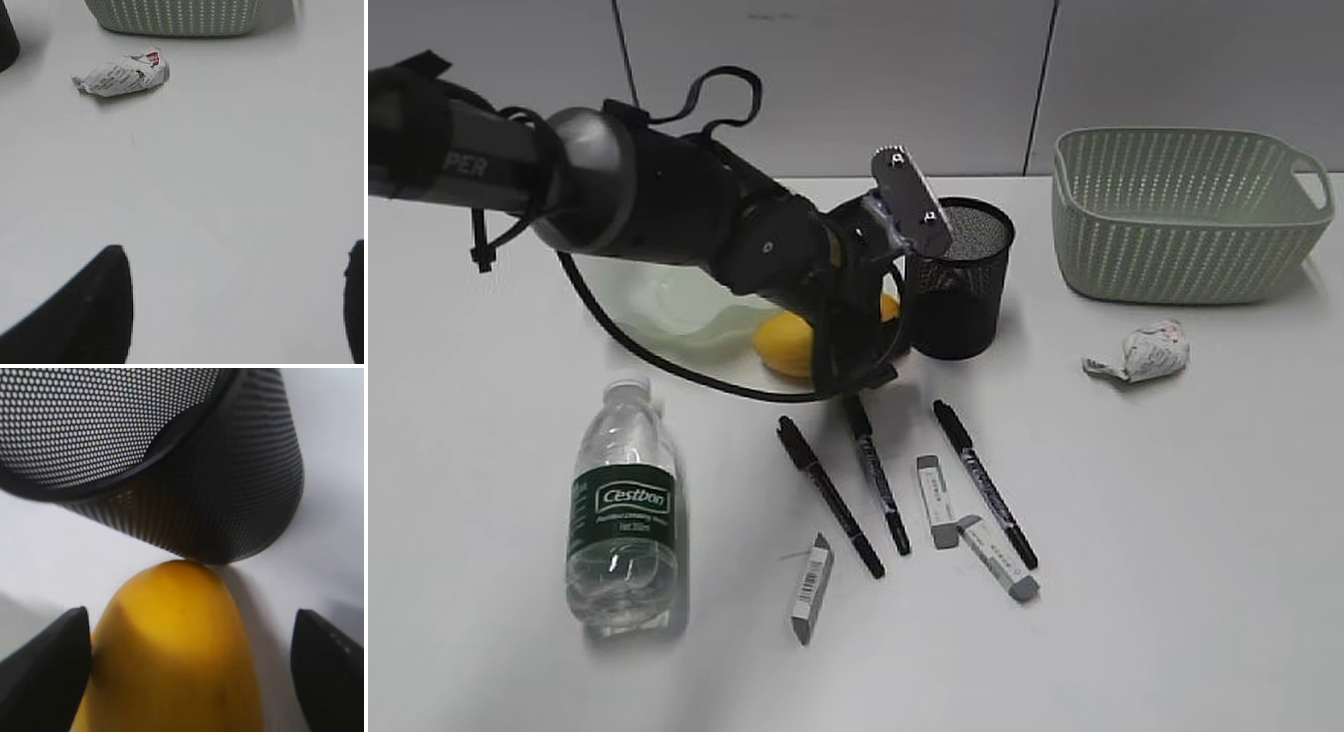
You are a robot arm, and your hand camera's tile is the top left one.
The gap between the jaw tips and the waste paper seen at x=123, y=76 is about 36.1cm.
